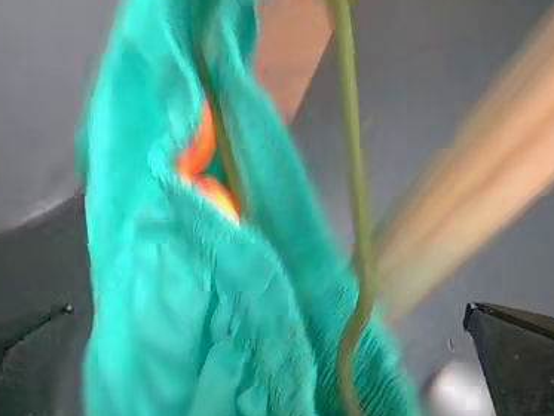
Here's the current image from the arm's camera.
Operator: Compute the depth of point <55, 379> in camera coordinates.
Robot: Close to 9.2 centimeters.
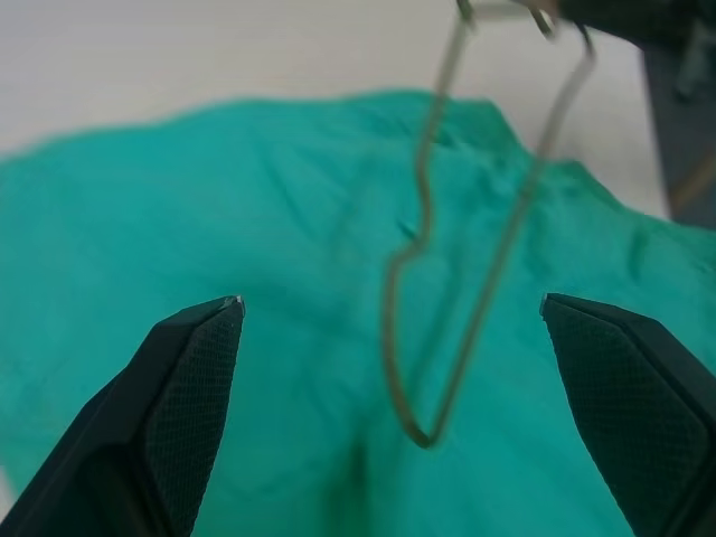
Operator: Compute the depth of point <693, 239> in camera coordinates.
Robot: Close to 31.8 centimeters.
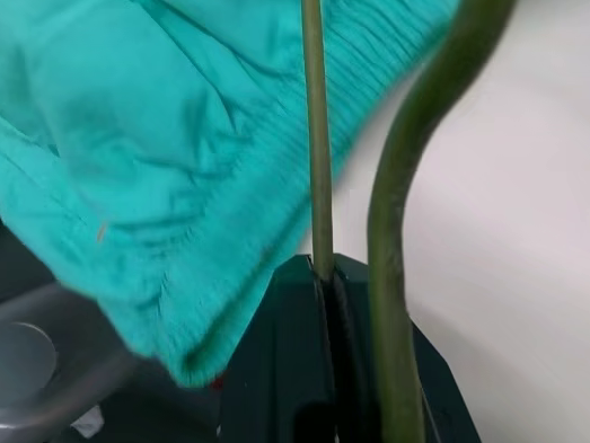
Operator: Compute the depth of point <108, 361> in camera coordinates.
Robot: Close to 29.8 centimeters.
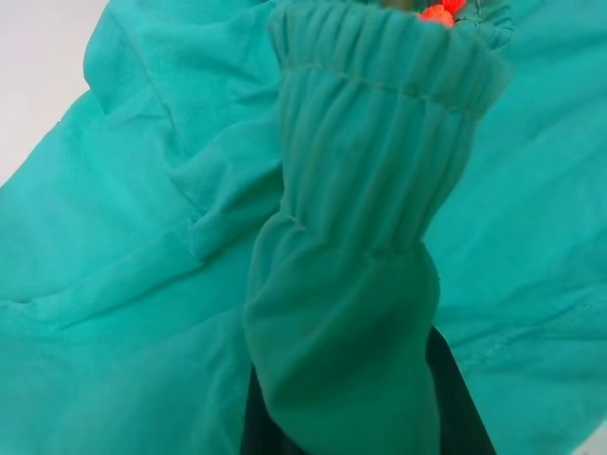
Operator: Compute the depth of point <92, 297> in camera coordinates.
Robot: Close to 12.7 centimeters.
